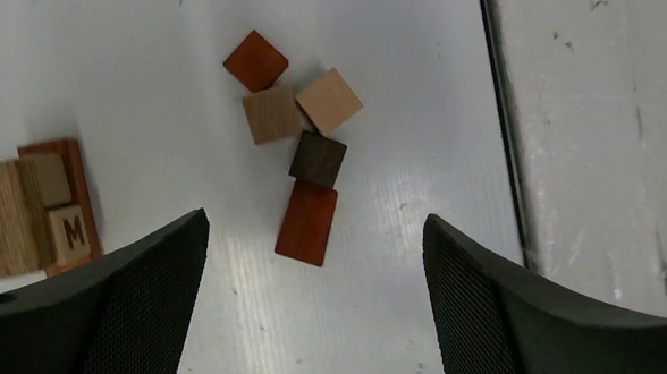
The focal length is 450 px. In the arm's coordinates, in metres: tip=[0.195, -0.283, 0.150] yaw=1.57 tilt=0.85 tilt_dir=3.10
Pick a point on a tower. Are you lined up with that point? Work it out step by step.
Tower: pixel (38, 217)
Going straight down, the gripper lands at: (311, 190)
Error right in the image: about -0.144 m
Error up in the image: about -0.012 m
Image right, in the arm's axes = (cos(yaw), sin(yaw)) = (cos(1.57), sin(1.57)) = (0.001, 1.000)
Image up, in the arm's axes = (-sin(yaw), cos(yaw)) = (-1.000, 0.001)
Move = error right * image right + error up * image up = -0.144 * (0.001, 1.000) + (-0.012) * (-1.000, 0.001) = (0.012, -0.144) m
Target = tip + move = (0.195, -0.283) + (0.012, -0.144) = (0.207, -0.427) m
Length of the move = sqrt(0.012^2 + (-0.144)^2) = 0.144 m
Lined up (within 0.02 m)? 0.144 >= 0.02, so no
